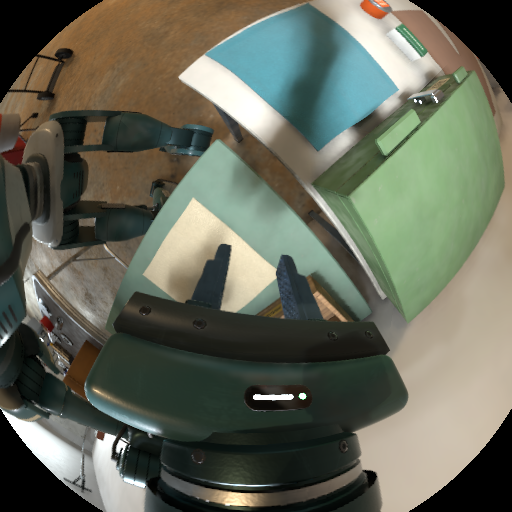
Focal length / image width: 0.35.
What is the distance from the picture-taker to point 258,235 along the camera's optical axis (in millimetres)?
288

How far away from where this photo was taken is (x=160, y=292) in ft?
1.121

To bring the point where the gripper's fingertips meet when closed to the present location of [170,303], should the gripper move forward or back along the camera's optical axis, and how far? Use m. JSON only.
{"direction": "back", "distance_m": 0.093}

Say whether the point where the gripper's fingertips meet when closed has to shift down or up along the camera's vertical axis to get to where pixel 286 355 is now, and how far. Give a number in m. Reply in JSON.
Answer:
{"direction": "down", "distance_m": 0.029}

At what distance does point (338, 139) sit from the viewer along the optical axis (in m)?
0.223

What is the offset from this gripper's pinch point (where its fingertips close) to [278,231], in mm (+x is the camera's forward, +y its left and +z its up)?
(133, -37, 43)

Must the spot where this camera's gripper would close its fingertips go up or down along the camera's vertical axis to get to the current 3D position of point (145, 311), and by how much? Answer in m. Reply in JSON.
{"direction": "down", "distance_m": 0.016}

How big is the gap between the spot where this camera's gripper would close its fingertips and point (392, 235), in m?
0.167

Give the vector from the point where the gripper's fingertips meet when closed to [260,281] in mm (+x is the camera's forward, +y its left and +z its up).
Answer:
(177, -10, -44)

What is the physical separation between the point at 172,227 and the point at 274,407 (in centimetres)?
29.3

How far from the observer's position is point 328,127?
21.1 cm

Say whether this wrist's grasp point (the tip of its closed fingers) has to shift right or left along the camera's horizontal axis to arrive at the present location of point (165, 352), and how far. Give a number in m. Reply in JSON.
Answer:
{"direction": "left", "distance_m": 0.025}

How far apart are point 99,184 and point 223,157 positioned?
124.4 centimetres

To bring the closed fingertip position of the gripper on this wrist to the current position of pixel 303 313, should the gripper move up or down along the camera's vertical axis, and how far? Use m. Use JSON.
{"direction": "down", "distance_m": 0.028}

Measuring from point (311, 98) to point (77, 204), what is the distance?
60.8 centimetres

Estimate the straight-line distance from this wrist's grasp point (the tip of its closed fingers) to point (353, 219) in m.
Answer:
0.137

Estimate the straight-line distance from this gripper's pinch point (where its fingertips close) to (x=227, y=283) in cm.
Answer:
19.1

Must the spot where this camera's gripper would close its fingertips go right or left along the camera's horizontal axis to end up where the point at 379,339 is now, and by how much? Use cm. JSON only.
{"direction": "right", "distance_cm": 5.7}

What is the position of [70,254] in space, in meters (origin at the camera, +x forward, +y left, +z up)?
(1.066, 1.787, 0.014)

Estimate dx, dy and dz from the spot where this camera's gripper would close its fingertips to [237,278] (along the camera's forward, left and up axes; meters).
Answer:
(0.173, 0.033, -0.038)
